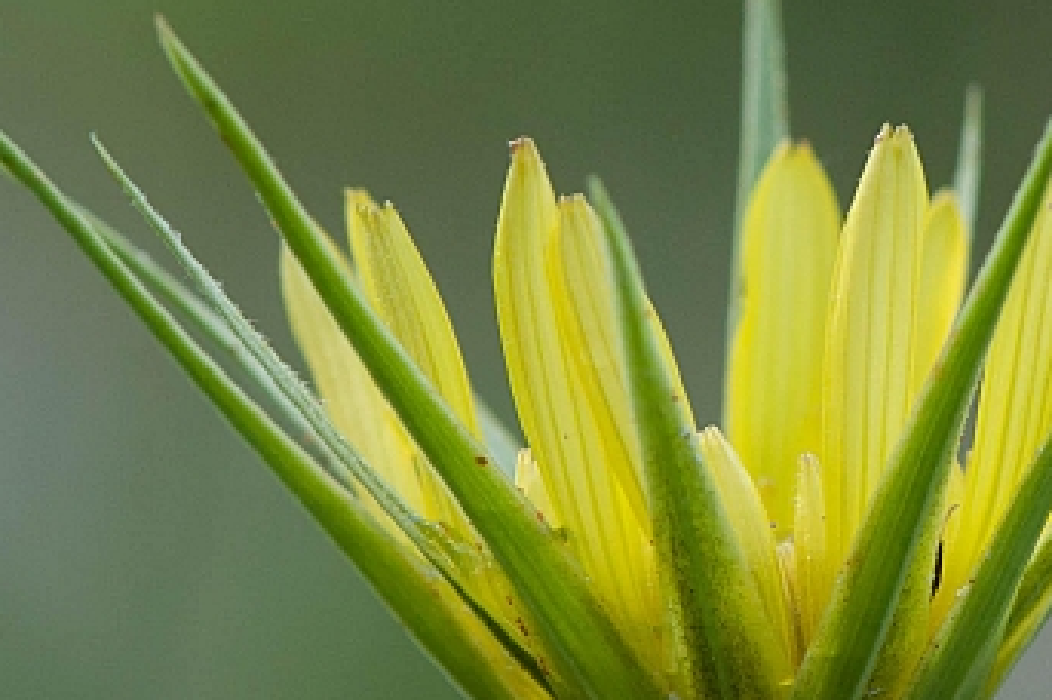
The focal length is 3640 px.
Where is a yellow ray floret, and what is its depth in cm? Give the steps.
Location: (572, 397)
Opposite edges: (516, 145), (639, 643)
Span in the image = √((639 - 516)² + (643 - 145)²) = 513 px
Actual span ≈ 1.6 cm
Depth = focal length · actual span / span in the image = 3640 · 1.6 / 513 = 11.4 cm
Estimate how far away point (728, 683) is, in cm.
11.4
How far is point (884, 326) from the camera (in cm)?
11.4
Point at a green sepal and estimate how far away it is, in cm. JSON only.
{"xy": [979, 624], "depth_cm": 11.0}
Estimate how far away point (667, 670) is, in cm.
11.4
